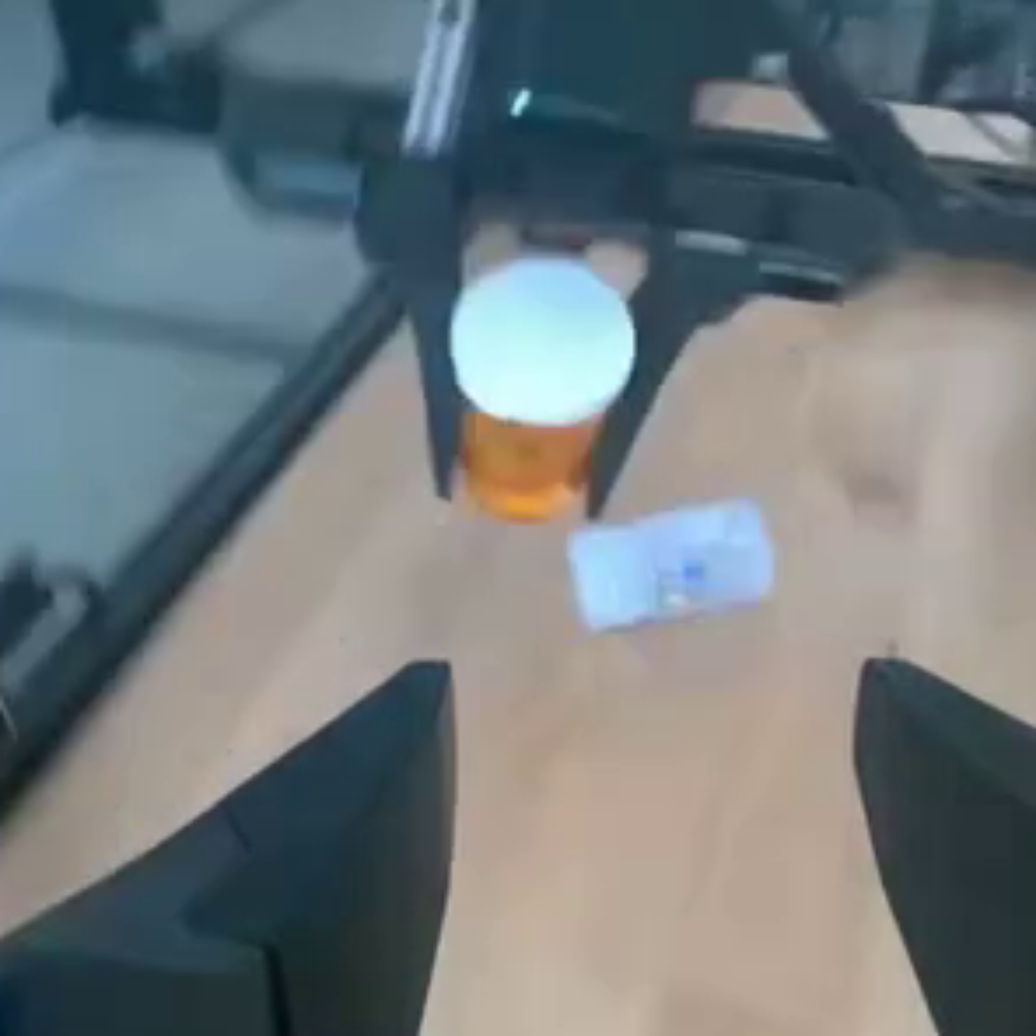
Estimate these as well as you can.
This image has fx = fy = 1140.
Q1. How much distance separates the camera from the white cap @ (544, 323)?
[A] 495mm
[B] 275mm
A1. [B]

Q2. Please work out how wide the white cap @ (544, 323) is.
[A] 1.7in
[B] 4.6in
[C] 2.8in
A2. [A]

